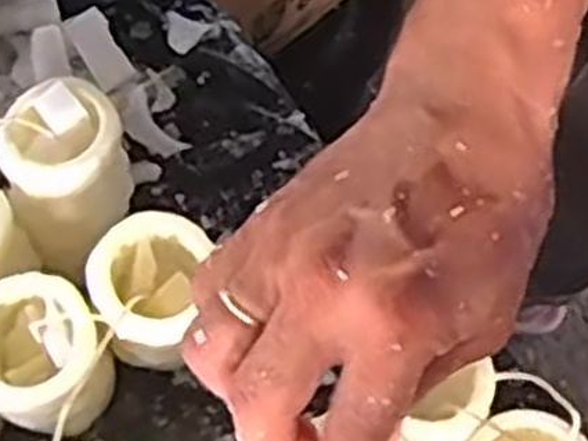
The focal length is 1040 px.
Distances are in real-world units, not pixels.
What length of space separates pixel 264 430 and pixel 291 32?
68.7 cm

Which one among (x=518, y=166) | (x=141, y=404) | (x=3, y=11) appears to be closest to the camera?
(x=518, y=166)

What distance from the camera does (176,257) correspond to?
0.422 meters

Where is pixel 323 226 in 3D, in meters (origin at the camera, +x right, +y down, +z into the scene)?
(0.009, 0.001, 0.325)

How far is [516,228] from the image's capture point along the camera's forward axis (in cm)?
32.5

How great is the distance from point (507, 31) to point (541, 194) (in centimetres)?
5.3

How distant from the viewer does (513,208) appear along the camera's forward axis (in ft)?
1.069

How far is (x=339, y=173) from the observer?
34.3cm

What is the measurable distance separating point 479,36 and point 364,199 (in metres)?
0.066

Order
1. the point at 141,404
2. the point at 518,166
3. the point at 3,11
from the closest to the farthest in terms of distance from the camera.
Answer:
the point at 518,166, the point at 141,404, the point at 3,11

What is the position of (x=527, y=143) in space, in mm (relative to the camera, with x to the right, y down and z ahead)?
(74, -25, 332)

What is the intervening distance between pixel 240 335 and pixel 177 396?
0.543 ft

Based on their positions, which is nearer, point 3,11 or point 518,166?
point 518,166

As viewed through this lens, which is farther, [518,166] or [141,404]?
[141,404]

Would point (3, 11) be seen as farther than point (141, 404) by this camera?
Yes

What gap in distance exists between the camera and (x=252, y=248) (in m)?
0.346

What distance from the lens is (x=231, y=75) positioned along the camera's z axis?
55.8 centimetres

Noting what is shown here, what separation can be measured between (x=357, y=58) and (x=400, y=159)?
683 millimetres

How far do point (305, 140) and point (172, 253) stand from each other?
14.6 cm

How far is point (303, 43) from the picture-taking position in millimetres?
989

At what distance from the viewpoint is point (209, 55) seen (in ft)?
1.838

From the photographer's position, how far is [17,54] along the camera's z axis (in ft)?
1.823

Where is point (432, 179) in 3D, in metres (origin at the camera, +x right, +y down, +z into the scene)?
(0.043, -0.013, 0.324)
